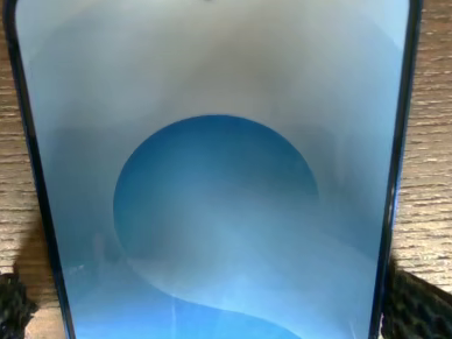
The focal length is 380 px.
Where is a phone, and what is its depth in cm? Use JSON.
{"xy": [213, 70], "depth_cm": 7.1}
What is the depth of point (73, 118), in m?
0.07
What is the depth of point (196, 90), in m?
0.07
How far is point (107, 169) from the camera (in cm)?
7.8
